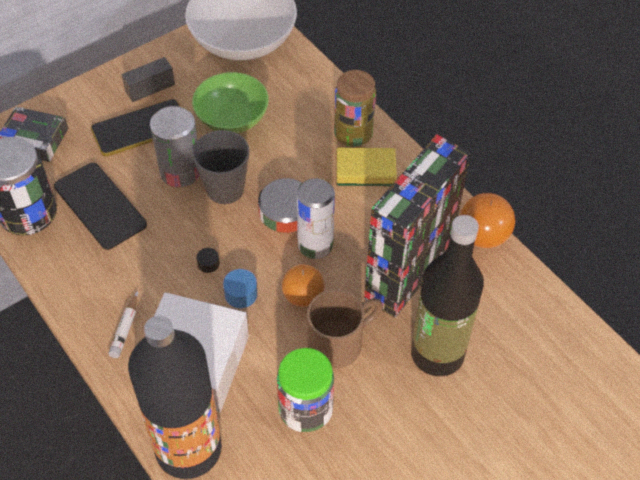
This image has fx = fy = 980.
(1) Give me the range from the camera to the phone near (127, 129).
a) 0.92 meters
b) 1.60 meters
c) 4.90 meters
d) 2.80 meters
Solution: b
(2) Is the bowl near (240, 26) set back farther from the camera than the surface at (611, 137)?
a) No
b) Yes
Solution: a
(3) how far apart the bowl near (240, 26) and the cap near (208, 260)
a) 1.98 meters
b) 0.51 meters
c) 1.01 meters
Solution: b
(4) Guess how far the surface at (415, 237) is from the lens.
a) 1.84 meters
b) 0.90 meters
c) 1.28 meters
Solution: c
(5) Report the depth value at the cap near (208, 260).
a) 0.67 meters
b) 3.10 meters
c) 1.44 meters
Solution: c
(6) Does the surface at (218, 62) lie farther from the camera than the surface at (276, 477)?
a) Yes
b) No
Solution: a
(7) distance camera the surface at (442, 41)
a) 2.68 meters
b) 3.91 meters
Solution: a
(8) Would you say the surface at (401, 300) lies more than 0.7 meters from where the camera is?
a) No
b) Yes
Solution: b
